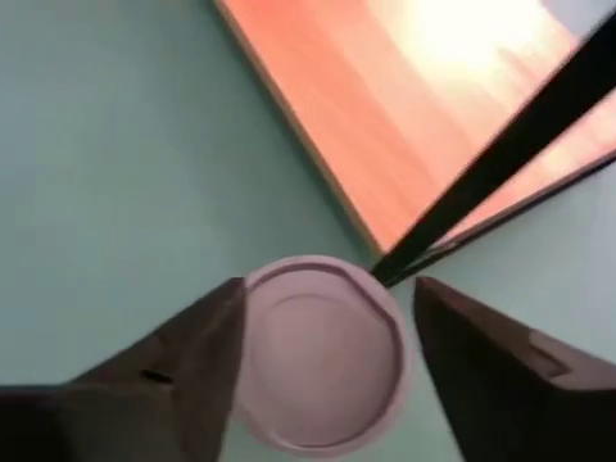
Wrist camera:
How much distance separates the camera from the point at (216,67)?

around 279 mm

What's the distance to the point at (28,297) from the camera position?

around 214 mm

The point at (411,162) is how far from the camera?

around 216 mm

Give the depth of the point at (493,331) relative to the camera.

around 75 mm

